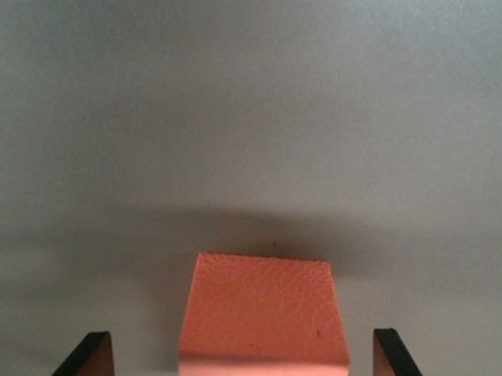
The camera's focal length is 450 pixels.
How far sideways must you move the gripper to be aligned with the orange block at (264, 357)? (Unit: cm) Answer: right 0.8 centimeters
